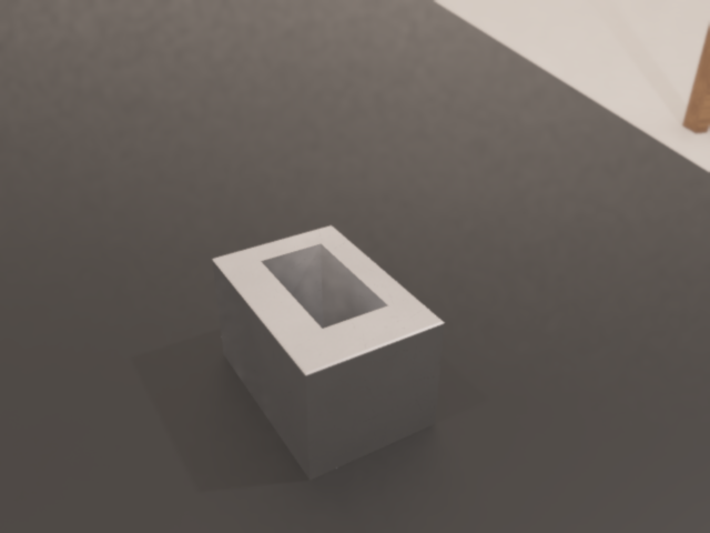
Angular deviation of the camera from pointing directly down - 58 degrees
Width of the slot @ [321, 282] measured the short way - 2.5 centimetres
